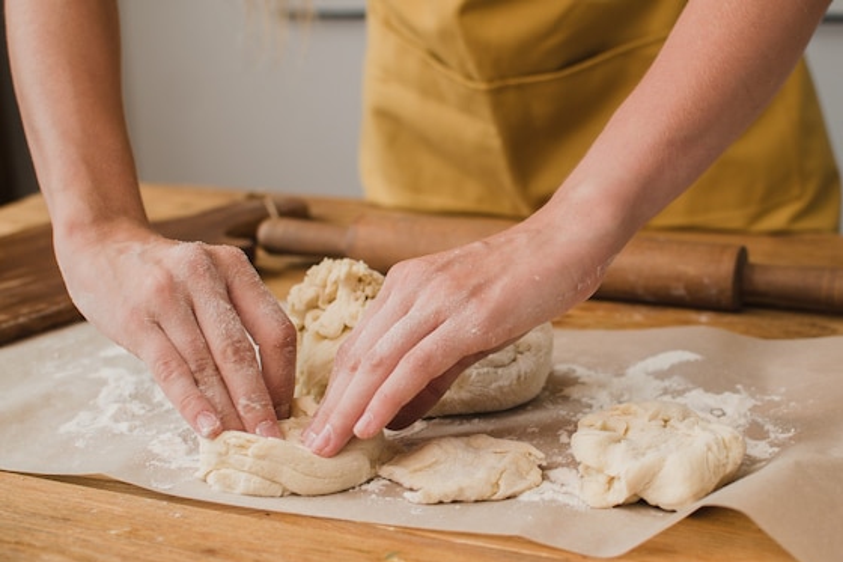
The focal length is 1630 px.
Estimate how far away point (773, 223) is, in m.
1.141
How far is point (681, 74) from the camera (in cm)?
75.5
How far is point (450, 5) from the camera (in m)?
1.074
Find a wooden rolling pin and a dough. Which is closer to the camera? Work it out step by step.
Wooden rolling pin: at (622, 276), depth ≈ 100.4 cm
Dough: at (345, 308), depth ≈ 86.4 cm
Depths: 86.4 < 100.4
Answer: dough
